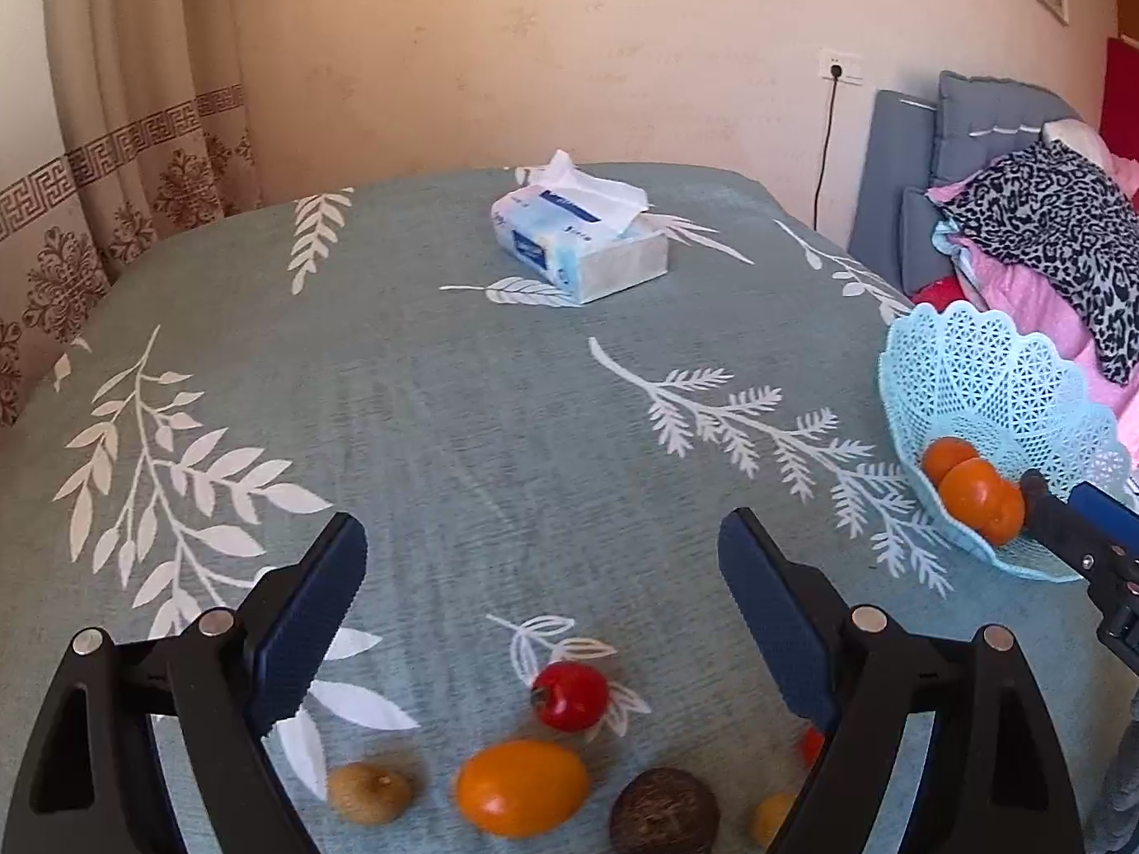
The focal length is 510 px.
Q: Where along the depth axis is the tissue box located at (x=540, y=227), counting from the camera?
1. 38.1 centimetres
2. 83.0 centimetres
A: 1.
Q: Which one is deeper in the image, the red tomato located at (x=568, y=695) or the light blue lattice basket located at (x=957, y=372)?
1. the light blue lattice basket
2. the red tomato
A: 1.
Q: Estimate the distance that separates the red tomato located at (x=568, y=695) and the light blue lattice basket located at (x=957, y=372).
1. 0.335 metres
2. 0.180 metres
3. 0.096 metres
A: 1.
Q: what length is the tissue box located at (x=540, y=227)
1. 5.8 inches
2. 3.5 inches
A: 1.
